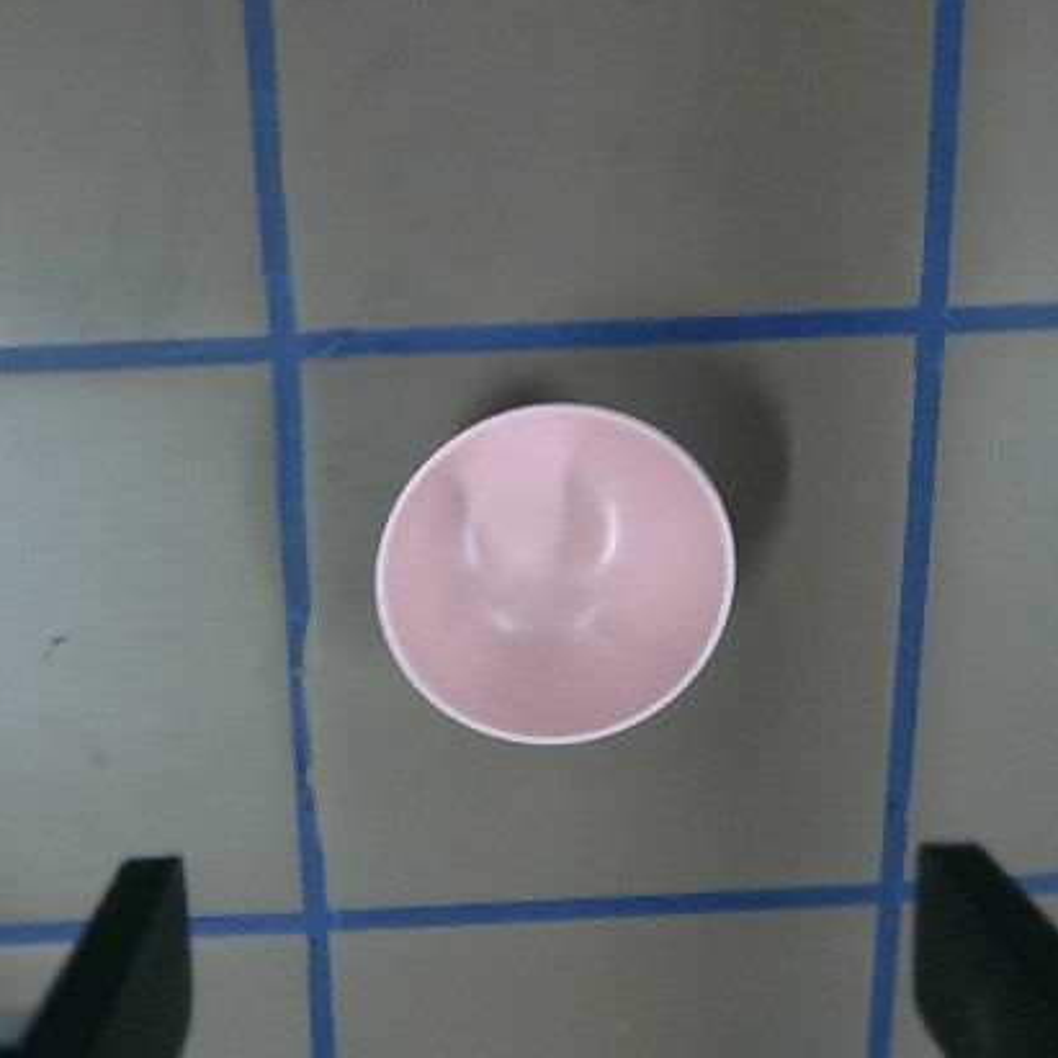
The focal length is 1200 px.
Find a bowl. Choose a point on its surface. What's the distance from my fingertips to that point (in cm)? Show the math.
Where the fingertips would meet: pixel (544, 874), depth: about 16.0 cm
Bowl: pixel (554, 575), depth: about 45.3 cm
Ahead = object depth - fingertip depth = 45.3 - 16.0 = 29.3 cm
Right of the fingertips: about 2.6 cm
Down from the fingertips: about -0.8 cm
Distance = sqrt(ahead^2 + right^2 + down^2) = sqrt(29.3^2 + 2.6^2 + (-0.8)^2) = 29.4 cm
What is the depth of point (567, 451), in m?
0.441
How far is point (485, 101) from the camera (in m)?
0.411
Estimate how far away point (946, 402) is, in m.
0.440
